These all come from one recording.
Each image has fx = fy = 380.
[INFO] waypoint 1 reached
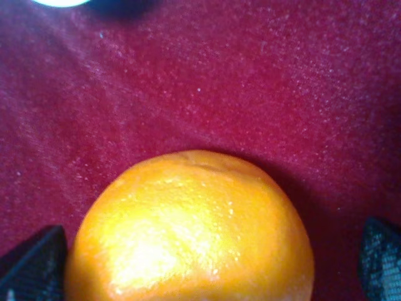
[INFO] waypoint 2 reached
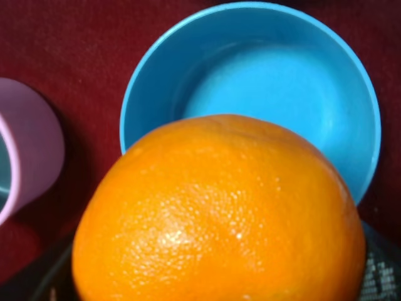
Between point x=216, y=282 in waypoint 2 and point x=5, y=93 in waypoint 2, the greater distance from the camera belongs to point x=5, y=93 in waypoint 2.
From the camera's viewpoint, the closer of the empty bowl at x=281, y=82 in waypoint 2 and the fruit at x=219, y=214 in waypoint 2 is the fruit.
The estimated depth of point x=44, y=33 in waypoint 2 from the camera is 0.232 meters.
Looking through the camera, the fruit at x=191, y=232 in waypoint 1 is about 0.095 meters away.
